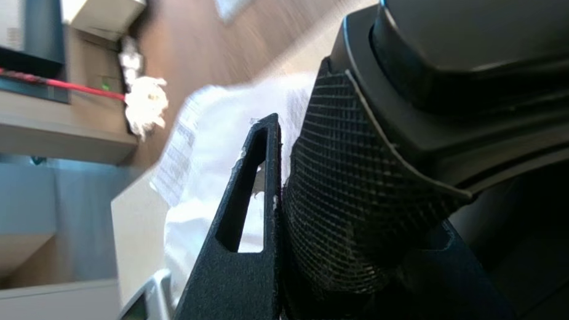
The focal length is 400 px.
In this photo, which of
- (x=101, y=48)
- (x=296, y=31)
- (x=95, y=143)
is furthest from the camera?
(x=101, y=48)

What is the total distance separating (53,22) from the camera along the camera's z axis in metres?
2.408

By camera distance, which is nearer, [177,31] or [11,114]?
[11,114]

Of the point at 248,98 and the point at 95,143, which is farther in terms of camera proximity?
the point at 95,143

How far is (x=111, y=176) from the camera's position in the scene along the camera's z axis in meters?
2.648

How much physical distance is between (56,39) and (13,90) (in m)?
0.503

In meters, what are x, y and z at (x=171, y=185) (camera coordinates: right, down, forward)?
(-0.193, 0.043, 0.675)

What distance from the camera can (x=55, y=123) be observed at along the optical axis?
2107 mm

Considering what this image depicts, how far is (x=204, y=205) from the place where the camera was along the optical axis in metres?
0.603

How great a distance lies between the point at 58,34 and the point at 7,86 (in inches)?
21.40

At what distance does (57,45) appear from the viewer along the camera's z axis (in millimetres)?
2352

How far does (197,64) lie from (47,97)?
0.848m

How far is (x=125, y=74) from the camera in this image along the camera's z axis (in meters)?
2.615

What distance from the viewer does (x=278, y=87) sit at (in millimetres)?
539

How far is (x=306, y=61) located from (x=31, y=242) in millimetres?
3392

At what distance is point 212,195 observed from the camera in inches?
23.45

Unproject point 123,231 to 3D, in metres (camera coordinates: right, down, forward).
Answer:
(-0.310, 0.136, 0.762)

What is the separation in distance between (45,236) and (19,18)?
171.1 cm

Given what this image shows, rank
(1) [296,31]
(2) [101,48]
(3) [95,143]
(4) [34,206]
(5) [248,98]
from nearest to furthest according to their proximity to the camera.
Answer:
1. (5) [248,98]
2. (1) [296,31]
3. (3) [95,143]
4. (2) [101,48]
5. (4) [34,206]

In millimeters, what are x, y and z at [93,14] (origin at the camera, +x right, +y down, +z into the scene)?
(-1209, -920, 2443)

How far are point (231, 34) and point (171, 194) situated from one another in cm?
152.7

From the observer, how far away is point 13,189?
303.6 cm

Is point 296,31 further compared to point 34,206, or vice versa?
point 34,206
